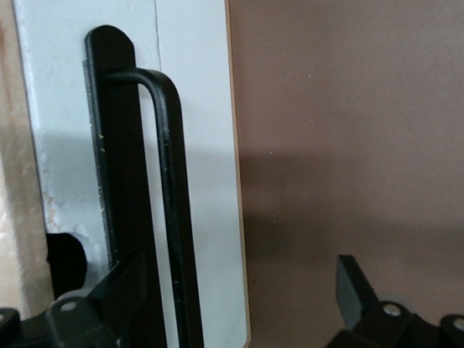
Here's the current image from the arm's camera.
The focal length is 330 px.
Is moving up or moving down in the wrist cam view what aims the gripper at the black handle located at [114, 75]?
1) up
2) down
1

